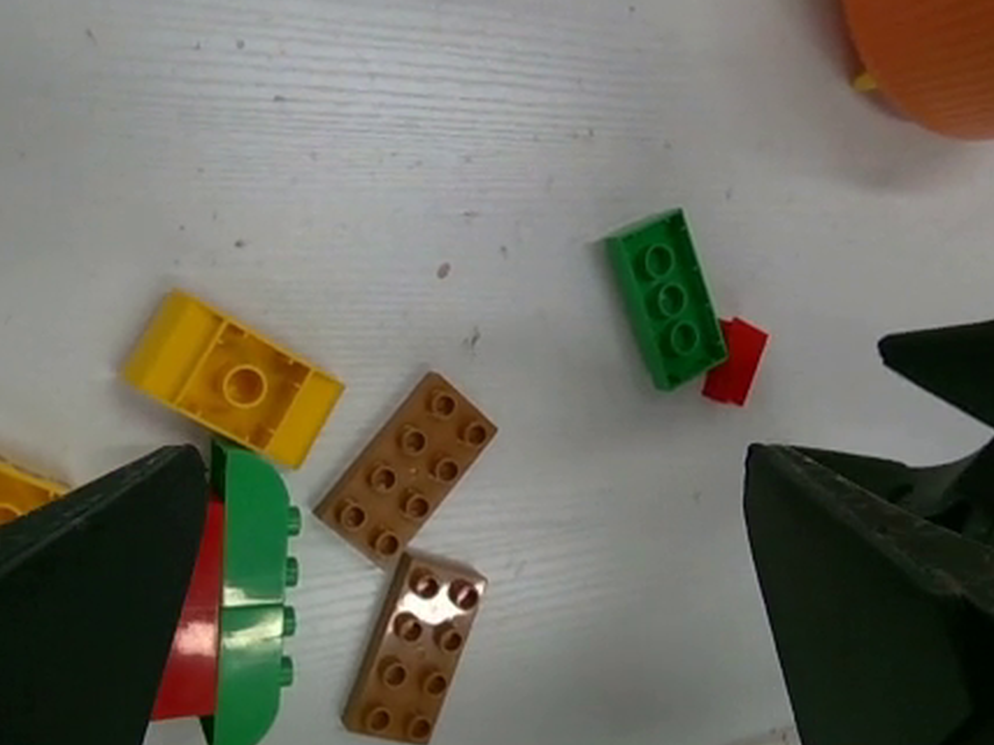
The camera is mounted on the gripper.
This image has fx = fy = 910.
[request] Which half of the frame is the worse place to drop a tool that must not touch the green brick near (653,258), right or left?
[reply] right
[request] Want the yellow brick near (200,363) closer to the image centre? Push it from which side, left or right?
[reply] left
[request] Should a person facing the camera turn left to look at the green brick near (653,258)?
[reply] yes
